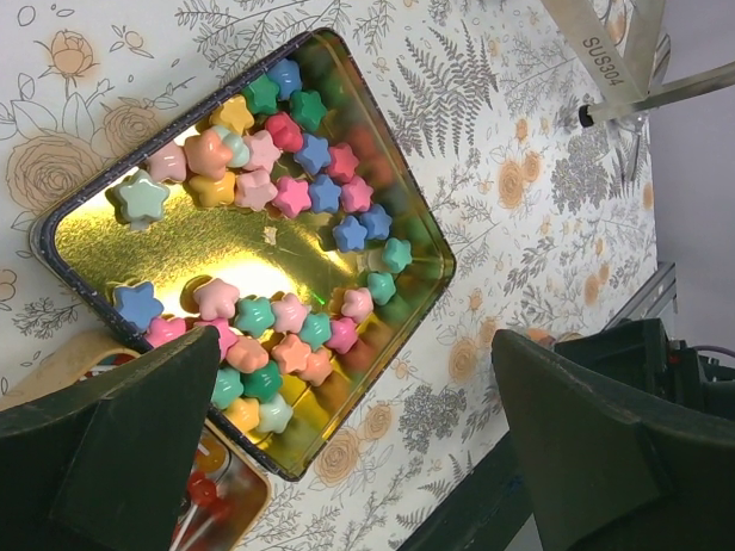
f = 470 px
(1) What margin of depth does pixel (475, 383) have over pixel (272, 56), in centimetres? Roughly is fine. Number only.
Solution: 21
(2) Would you say pixel (344, 45) is behind pixel (463, 512), depth-wise, from the camera's view?
Solution: No
(3) Can you tell how far pixel (684, 476) is from the camera, in centimetres? Roughly is fine. Number only.
Solution: 6
(4) How far away from the viewer does pixel (106, 70) sit, in centimetres? Roughly is fine. Number only.
Solution: 22
(5) Is distance camera to pixel (338, 210) smaller than 20 centimetres?
Solution: No
(6) How much is the distance from pixel (475, 383) to pixel (684, 476), in centimetres? Roughly is fine. Number only.
Solution: 38
